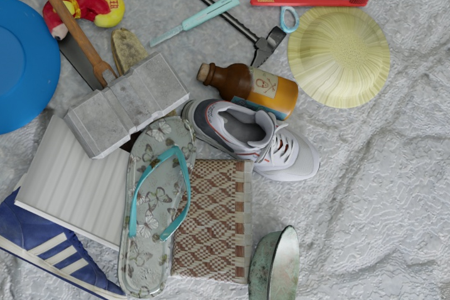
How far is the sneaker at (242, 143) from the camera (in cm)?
87.9
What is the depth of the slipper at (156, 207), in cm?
82.2
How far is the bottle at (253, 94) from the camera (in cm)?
91.9
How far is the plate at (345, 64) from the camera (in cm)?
96.8
